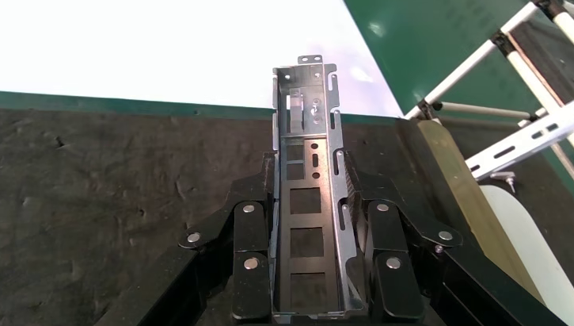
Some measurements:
the spot at (x=374, y=86) depth value (inches):
22
the spot at (x=342, y=245) camera distance (inches):
5
range to the spot at (x=329, y=59) (inches):
21
depth of the spot at (x=87, y=181) (inches):
7
